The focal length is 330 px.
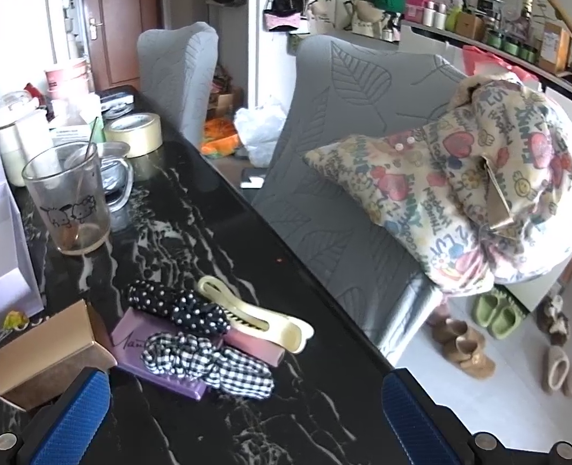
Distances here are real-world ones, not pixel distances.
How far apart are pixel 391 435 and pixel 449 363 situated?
1083 millimetres

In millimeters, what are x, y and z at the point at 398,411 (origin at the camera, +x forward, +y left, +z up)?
(89, -37, -54)

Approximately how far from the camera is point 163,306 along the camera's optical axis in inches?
9.47

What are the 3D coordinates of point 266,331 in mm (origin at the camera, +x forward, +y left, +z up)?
(248, 14, -77)

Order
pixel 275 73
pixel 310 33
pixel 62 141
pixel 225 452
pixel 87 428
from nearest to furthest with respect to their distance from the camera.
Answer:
1. pixel 87 428
2. pixel 225 452
3. pixel 62 141
4. pixel 310 33
5. pixel 275 73

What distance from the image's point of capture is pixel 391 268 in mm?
426

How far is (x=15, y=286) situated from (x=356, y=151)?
402mm

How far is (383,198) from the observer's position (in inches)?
13.89

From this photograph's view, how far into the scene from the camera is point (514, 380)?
3.315 feet

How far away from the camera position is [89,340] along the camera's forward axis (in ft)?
0.61

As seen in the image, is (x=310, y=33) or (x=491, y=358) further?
(x=310, y=33)

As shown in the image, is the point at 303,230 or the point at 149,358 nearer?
the point at 149,358

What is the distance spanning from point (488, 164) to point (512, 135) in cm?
4.3

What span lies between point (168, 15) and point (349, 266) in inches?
147.86

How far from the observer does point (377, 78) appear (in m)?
0.47

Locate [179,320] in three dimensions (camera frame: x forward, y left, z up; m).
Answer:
(0.234, 0.080, -0.066)

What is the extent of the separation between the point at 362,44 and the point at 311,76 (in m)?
1.84

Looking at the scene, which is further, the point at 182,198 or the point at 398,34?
the point at 398,34

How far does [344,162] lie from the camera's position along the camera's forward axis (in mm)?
396

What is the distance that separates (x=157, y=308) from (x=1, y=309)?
0.548 ft

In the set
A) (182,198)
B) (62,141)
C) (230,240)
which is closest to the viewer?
(230,240)

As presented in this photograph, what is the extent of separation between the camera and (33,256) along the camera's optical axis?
31.3cm

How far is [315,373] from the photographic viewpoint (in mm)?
244
